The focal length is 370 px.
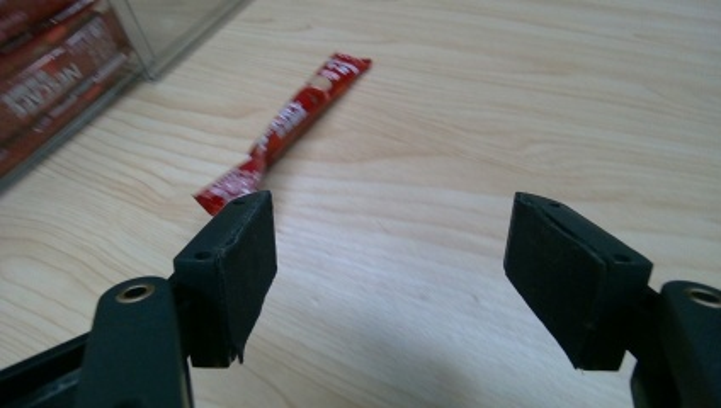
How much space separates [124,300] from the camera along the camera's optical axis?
0.06 meters

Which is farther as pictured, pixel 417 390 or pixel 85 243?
pixel 85 243

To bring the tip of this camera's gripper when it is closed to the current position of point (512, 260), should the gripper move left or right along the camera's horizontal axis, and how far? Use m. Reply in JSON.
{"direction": "right", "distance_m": 0.032}

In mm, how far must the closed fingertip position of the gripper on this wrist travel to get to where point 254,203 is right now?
41

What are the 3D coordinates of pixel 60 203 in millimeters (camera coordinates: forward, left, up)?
(179, 146, 0)

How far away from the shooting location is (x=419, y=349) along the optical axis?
0.437 ft

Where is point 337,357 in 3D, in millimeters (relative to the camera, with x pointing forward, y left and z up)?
(132, 8, -55)

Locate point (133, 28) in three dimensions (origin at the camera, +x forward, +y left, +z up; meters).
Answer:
(0.210, 0.129, 0.100)

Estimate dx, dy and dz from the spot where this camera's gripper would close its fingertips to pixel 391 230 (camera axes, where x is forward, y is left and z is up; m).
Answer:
(0.052, -0.005, -0.005)

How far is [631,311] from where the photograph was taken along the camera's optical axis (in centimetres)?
6.8

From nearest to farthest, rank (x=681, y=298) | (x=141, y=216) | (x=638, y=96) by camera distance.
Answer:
1. (x=681, y=298)
2. (x=141, y=216)
3. (x=638, y=96)

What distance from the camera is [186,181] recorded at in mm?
185

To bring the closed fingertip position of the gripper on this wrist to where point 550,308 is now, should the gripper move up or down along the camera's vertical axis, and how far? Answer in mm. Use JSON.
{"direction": "down", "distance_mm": 17}

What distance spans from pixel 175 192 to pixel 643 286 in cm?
18.3

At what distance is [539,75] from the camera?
9.05 inches

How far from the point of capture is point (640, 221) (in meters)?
0.16

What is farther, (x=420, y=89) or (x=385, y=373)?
(x=420, y=89)

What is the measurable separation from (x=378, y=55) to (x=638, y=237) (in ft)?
0.59

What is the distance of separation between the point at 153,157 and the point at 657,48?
1.054 feet

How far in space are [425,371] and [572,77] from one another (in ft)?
0.66

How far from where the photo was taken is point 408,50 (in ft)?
0.82

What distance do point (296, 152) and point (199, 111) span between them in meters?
0.07

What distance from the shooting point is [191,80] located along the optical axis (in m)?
0.24

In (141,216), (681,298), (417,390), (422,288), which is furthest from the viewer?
(141,216)

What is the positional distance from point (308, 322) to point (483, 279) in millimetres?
71

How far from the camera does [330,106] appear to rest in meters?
0.22

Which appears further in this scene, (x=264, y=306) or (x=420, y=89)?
(x=420, y=89)
